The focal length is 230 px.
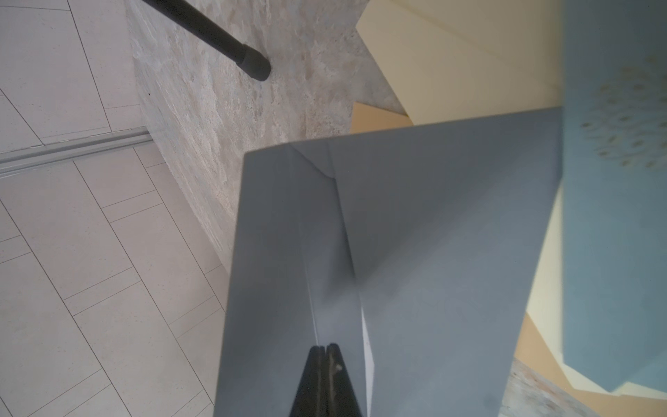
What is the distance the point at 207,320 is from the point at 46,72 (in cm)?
55.9

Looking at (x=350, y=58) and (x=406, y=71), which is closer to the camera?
(x=406, y=71)

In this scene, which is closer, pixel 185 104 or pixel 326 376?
pixel 326 376

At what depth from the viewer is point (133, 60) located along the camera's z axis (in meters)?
0.447

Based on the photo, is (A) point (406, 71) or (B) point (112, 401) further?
(B) point (112, 401)

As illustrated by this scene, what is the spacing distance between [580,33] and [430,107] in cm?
5.3

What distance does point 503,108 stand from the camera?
0.336ft

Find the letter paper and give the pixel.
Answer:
(368, 353)

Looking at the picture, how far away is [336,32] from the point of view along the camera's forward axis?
5.68 inches

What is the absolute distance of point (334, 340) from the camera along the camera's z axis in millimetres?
127

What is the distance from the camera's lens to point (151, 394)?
1.770 feet

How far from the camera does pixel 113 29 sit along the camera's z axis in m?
0.391

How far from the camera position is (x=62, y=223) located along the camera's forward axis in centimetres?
52.2

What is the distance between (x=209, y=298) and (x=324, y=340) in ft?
2.024

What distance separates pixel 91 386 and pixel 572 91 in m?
0.804

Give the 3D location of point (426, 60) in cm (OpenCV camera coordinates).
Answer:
(5.2, -7.4, 11.6)

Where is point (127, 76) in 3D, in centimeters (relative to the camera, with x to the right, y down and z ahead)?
(-39.8, -27.5, 47.7)

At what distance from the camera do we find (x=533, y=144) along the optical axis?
0.096m
